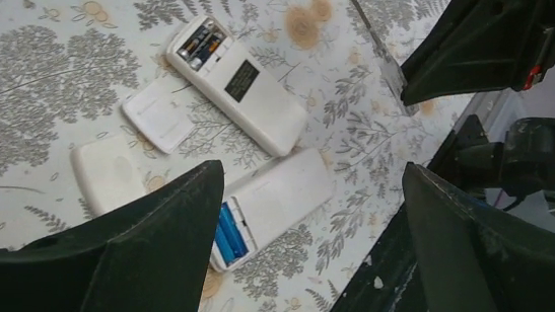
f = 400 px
Straight-line range from the fingertips to the open remote: 19.4 cm.
